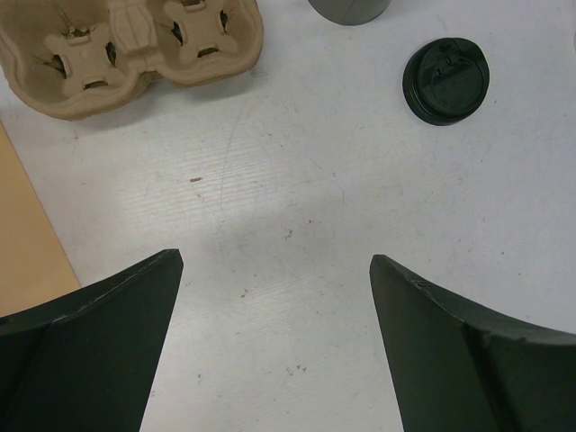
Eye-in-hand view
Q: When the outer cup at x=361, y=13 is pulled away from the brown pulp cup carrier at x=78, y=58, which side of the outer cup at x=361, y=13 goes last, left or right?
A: Left.
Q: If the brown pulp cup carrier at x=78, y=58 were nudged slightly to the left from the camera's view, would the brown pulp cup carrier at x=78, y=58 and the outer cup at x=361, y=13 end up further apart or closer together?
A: Further apart.
